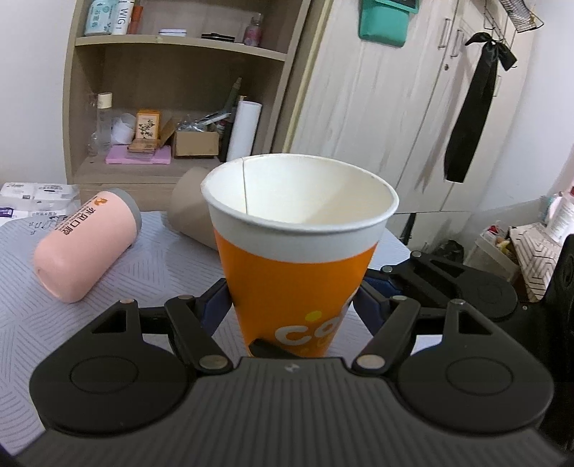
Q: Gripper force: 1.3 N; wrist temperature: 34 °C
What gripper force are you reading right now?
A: My gripper force reads 1.3 N.
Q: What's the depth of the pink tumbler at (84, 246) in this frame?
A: around 16.5cm
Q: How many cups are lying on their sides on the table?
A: Two cups are lying on their sides on the table.
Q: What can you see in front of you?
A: Your black gripper is holding an orange and white cup over a table with a grey cloth, with two toppled cups, a wooden shelf unit and white cabinet doors behind it.
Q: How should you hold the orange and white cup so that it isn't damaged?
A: Grip it gently and evenly on both sides, since squeezing too hard could crush or crack it.
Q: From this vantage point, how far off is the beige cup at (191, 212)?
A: around 24.9cm
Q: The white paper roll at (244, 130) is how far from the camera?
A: around 61.9cm
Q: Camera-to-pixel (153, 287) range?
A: around 21.5cm
